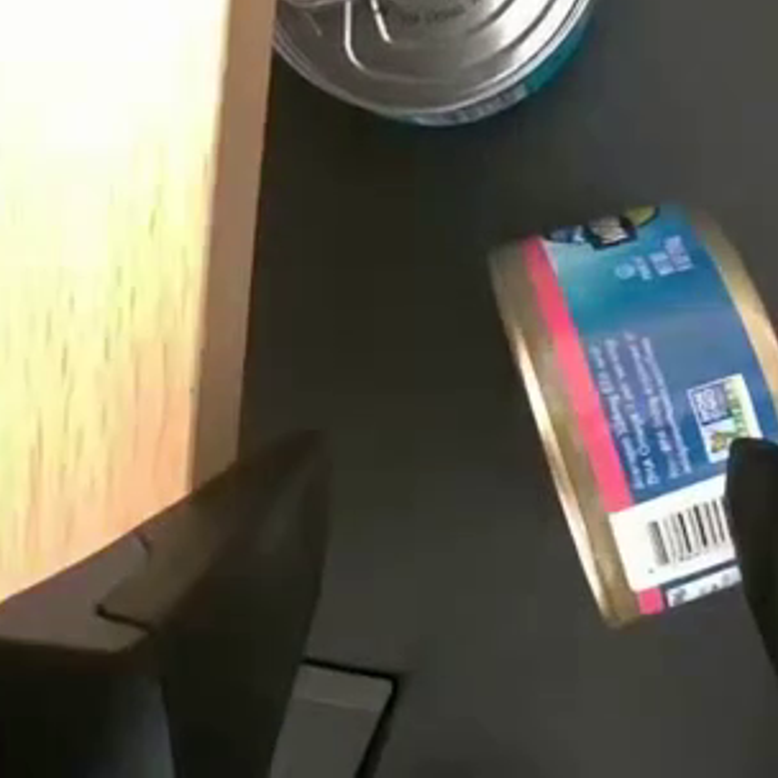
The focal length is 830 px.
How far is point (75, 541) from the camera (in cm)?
9.8
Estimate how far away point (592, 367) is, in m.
0.138
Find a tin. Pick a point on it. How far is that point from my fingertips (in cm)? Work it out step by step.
Where the fingertips would meet: pixel (539, 463), depth ≈ 10.9 cm
Tin: pixel (635, 316), depth ≈ 14.0 cm
Forward = object depth − fingertip depth = 14.0 − 10.9 = 3.1 cm
Right of the fingertips ≈ 1.9 cm
Down from the fingertips ≈ -1.9 cm
Straight-line distance = √(forward² + right² + down²) = √(3.1² + 1.9² + (-1.9)²) = 4.1 cm
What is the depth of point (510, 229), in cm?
21.8
